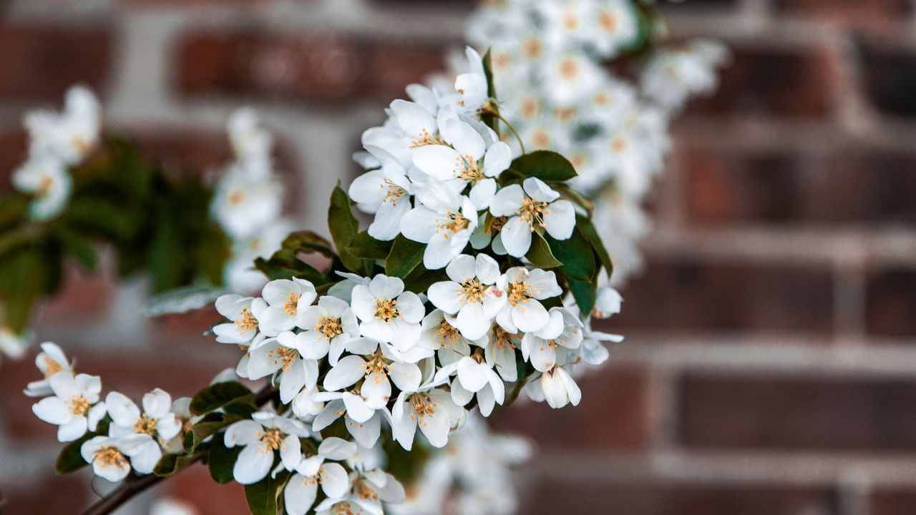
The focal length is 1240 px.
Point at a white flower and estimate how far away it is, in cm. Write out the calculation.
Position in the image: (465, 159)
Edges: (421, 146), (499, 173)
Size in the image = sqrt((499 - 421)^2 + (173 - 146)^2) = 83 px
Physical size: about 3.2 cm
Distance from the camera = focal length * physical size / size in the image = 1240 * 3.2 / 83 = 47.8 cm
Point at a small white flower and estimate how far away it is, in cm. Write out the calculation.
Position in the image: (440, 222)
Edges: (436, 179), (444, 266)
Size in the image = sqrt((444 - 436)^2 + (266 - 179)^2) = 87 px
Physical size: about 3.3 cm
Distance from the camera = focal length * physical size / size in the image = 1240 * 3.3 / 87 = 47.0 cm
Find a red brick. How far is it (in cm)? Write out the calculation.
Position in the image: (301, 64)
Edges: (179, 64), (442, 64)
Size in the image = 442 - 179 = 263 px
Physical size: about 20.6 cm
Distance from the camera = focal length * physical size / size in the image = 1240 * 20.6 / 263 = 97.1 cm
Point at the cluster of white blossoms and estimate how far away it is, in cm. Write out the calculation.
Position in the image: (249, 201)
Edges: (247, 107), (249, 290)
Size in the image = sqrt((249 - 247)^2 + (290 - 107)^2) = 183 px
Physical size: about 10.9 cm
Distance from the camera = focal length * physical size / size in the image = 1240 * 10.9 / 183 = 73.9 cm
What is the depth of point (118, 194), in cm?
71.4
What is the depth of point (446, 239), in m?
0.465
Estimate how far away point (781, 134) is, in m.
0.986
